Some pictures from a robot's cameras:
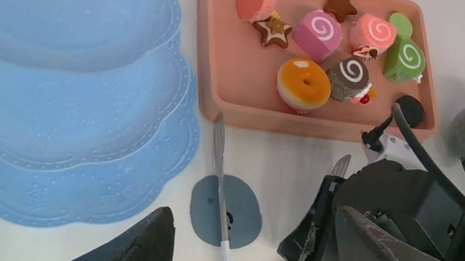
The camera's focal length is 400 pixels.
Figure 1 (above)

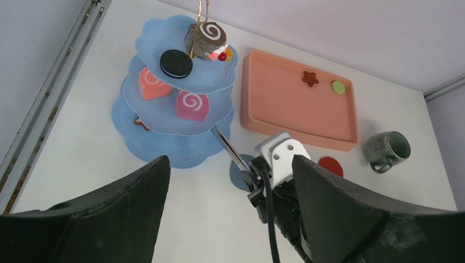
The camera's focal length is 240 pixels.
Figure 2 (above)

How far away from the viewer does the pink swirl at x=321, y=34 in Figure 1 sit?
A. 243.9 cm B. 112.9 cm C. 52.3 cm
C.
